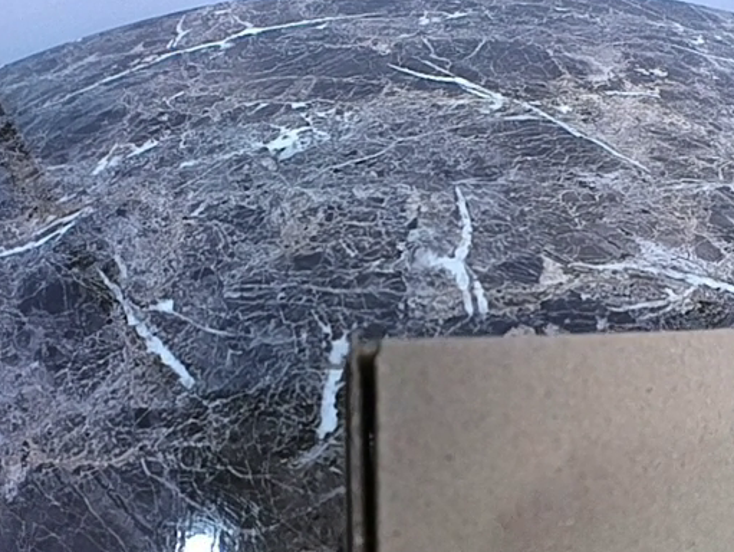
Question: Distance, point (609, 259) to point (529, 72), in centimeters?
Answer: It's about 15.5 centimeters.

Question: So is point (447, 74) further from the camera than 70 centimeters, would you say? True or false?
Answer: false

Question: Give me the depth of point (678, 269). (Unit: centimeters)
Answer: Its depth is about 18.9 centimeters.

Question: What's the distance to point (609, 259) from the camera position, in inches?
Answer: Approximately 7.7 inches.

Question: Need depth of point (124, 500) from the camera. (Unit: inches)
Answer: It's about 5.8 inches away.

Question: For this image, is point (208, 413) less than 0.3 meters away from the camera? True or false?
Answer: true

